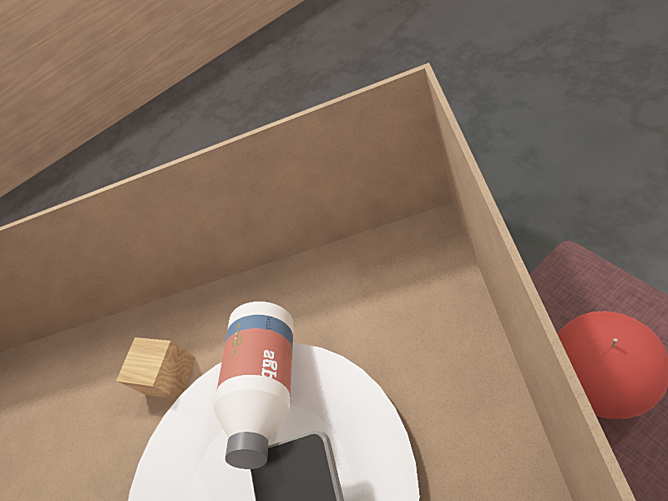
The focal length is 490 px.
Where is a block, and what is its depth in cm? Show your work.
Position in the image: (156, 368)
Endpoints: (128, 355), (186, 380)
Apparent span = sqrt((186 - 128)^2 + (380 - 355)^2) = 63 px
Real span ≈ 6.0 cm
Distance = focal length * real span / apparent span = 490 * 6.0 / 63 = 46.7 cm
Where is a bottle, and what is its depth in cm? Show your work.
Position in the image: (255, 381)
Endpoints: (241, 467), (269, 303)
Apparent span = sqrt((269 - 241)^2 + (467 - 303)^2) = 166 px
Real span ≈ 13.2 cm
Distance = focal length * real span / apparent span = 490 * 13.2 / 166 = 39.0 cm
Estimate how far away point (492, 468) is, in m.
0.36
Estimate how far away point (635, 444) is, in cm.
34.3
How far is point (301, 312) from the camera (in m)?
0.49
